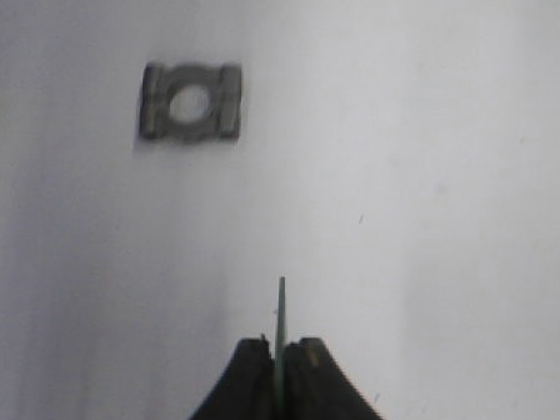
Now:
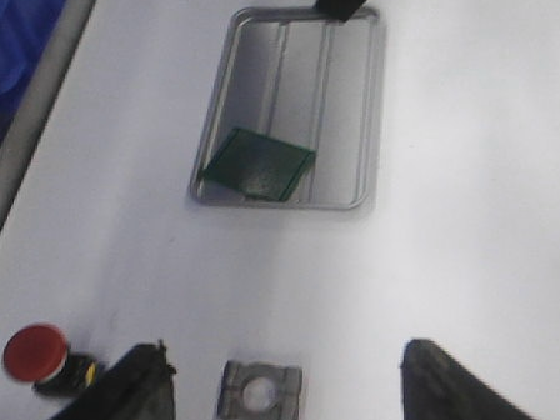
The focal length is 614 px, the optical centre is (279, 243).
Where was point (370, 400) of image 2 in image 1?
[326, 101]
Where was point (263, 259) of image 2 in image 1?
out of view
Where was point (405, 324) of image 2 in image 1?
[364, 10]
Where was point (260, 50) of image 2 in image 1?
out of view
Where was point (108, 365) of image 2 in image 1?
out of view
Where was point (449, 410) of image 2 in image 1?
on the gripper
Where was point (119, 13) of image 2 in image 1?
out of view
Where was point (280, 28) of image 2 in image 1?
out of view
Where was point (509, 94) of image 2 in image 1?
out of view
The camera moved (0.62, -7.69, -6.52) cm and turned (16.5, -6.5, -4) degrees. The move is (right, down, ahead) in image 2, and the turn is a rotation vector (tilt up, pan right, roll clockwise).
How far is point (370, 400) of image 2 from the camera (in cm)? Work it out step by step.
In image 1: (326, 101)
Lens distortion: small
Corrected for the turn = (326, 101) rotated by (-16.5, 6.5, 4) degrees = (399, 286)
Disparity in y = 286 - 400 = -114 px
Pixels from centre = 286 - 243 = 43 px
Depth = (focal length × move down - pixels from centre × move ahead) / disparity = (614 × (-7.69) - 43 × (-6.52)) / (-114) = (-4721.66 - (-280.36)) / (-114) = -4441.3 / (-114) = 39.0 cm
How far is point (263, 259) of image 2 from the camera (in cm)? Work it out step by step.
In image 1: out of view, so can't triangulate
Estimated depth ≈ 45.4 cm
